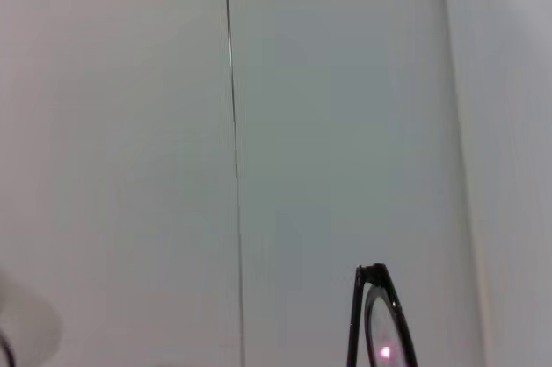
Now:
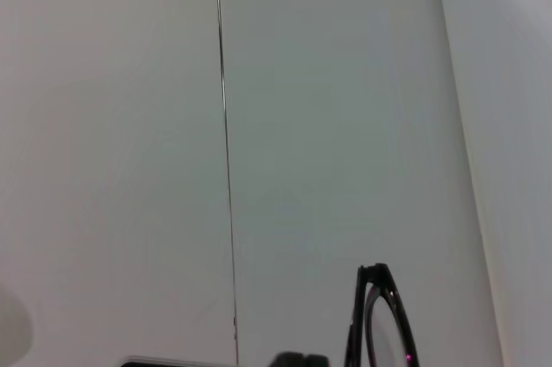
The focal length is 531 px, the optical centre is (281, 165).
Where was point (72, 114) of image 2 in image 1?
[90, 92]
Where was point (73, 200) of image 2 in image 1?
[93, 174]
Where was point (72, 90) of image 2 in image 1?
[90, 69]
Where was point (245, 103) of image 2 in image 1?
[254, 82]
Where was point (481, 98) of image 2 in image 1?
[480, 80]
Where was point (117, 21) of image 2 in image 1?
[131, 0]
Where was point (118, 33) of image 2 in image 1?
[132, 13]
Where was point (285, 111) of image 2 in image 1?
[292, 91]
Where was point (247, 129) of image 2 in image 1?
[255, 107]
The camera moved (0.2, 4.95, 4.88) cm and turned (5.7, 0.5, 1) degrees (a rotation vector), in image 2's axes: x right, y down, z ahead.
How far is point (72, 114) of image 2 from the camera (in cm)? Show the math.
Same point in image 1: (90, 92)
Lens distortion: small
Corrected for the turn = (90, 92) rotated by (-5.7, -0.5, -1) degrees = (86, 148)
Shift in y = 148 - 114 = 34 px
Pixels from centre = 148 - 165 = -17 px
Depth = (focal length * move down - pixels from centre * move ahead) / shift = (531 * 4.95 - (-17) * 4.88) / 34 = (2628.45 - (-82.96)) / 34 = 2711.41 / 34 = 79.7 cm
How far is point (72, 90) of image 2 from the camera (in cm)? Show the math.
Same point in image 1: (90, 69)
Lens distortion: small
Corrected for the turn = (90, 69) rotated by (-5.7, -0.5, -1) degrees = (86, 126)
Shift in y = 126 - 90 = 36 px
Pixels from centre = 126 - 165 = -39 px
Depth = (focal length * move down - pixels from centre * move ahead) / shift = (531 * 4.95 - (-39) * 4.88) / 36 = (2628.45 - (-190.32)) / 36 = 2818.77 / 36 = 78.3 cm
